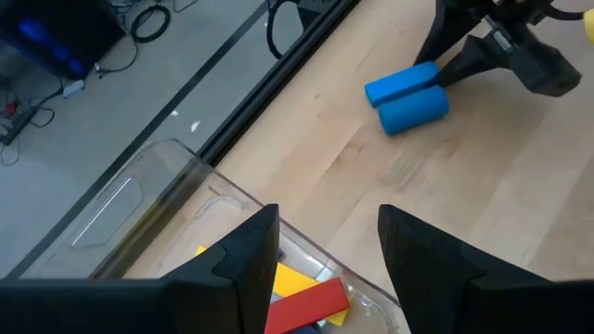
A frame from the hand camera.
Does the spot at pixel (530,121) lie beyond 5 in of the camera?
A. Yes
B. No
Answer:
A
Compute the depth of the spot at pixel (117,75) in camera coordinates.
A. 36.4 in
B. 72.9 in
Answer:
B
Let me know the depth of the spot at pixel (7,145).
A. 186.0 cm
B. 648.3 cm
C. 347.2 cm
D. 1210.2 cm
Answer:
A
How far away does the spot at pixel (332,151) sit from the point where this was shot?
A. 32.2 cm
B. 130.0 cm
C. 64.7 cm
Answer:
A
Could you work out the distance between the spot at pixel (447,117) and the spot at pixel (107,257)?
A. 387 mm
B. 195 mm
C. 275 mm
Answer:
A
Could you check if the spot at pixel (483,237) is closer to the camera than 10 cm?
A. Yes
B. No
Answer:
B
